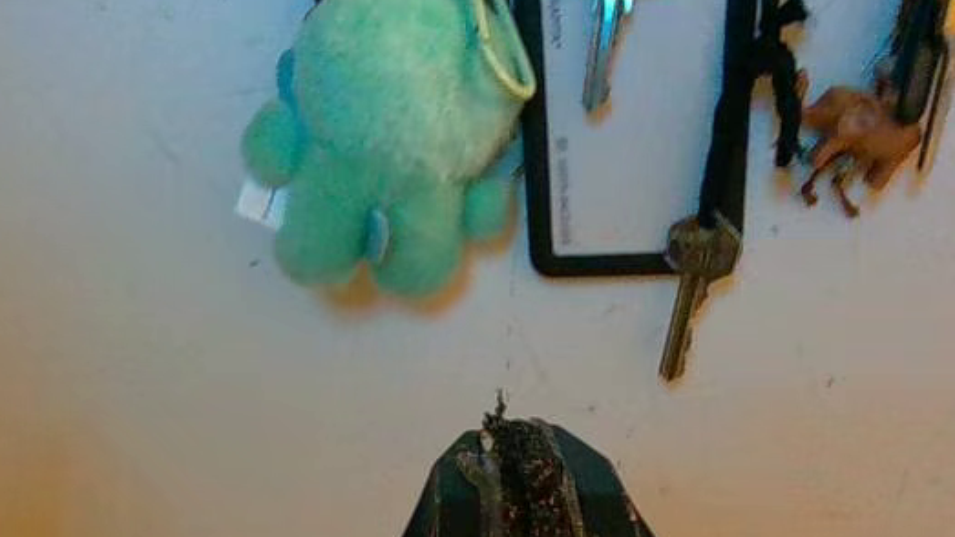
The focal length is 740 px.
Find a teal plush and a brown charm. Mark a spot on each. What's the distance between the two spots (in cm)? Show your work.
Teal plush: pixel (384, 132), depth ~ 20.8 cm
Brown charm: pixel (848, 132), depth ~ 20.9 cm
Offset across the image ~ 13.2 cm
Depth offset = 20.9 - 20.8 = 0.1 cm
Straight-line distance = sqrt(offset across the image**2 + depth offset**2) = sqrt(13.2**2 + 0.1**2) = 13.2 cm
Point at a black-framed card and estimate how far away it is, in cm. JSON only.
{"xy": [645, 125], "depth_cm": 22.6}
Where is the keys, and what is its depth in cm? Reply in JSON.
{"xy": [687, 293], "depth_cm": 23.7}
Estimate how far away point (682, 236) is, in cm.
23.0
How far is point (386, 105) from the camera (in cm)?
20.6
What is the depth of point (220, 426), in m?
0.308
